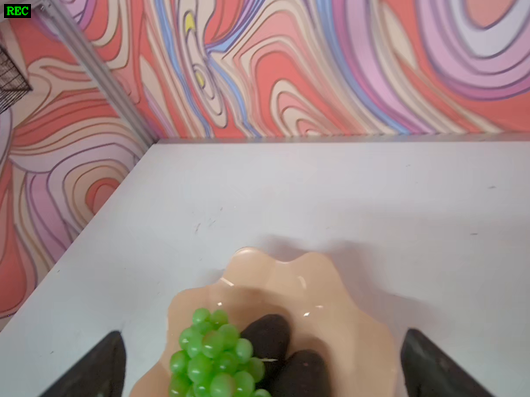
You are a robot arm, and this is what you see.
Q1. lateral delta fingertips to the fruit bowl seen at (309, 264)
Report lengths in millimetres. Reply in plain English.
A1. From here, 56 millimeters to the right.

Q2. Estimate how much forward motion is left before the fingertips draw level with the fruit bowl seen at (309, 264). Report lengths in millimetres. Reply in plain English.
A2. Around 186 millimeters forward.

